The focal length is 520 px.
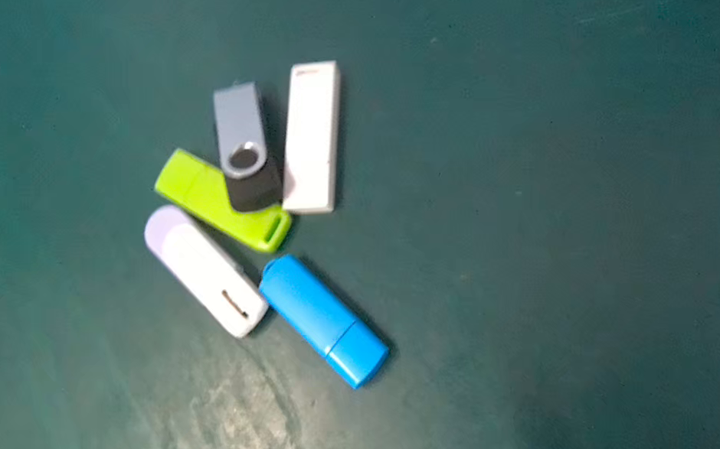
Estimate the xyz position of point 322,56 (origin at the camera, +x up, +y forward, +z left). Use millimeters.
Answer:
(64, 224, 14)

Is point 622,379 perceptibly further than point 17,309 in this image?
No

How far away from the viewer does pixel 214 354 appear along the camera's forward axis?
0.631 feet

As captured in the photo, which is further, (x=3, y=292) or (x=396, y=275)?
(x=3, y=292)

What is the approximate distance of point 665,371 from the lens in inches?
5.97

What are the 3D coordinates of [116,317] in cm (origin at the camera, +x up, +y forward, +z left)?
(-3.5, 20.8, 9.6)

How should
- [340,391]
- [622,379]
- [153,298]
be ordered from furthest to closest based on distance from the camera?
[153,298], [340,391], [622,379]

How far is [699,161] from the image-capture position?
170mm

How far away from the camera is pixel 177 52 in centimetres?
24.5

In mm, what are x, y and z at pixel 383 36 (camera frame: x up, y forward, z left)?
(70, 219, -10)

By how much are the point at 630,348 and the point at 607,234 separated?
0.120 feet

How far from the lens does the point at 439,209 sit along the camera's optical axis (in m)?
0.189

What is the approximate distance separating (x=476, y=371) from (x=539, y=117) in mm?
90

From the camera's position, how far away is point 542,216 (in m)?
0.178

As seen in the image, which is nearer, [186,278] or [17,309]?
[186,278]

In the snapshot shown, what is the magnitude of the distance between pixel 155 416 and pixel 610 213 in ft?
0.580

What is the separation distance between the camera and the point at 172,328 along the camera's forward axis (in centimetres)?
20.0

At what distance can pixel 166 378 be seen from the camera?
7.65 inches

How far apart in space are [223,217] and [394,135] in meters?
0.071

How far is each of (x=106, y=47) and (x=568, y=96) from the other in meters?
0.207

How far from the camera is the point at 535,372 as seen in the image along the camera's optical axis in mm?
161

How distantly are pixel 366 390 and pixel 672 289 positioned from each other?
0.346ft

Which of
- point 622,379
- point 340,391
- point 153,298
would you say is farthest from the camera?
point 153,298
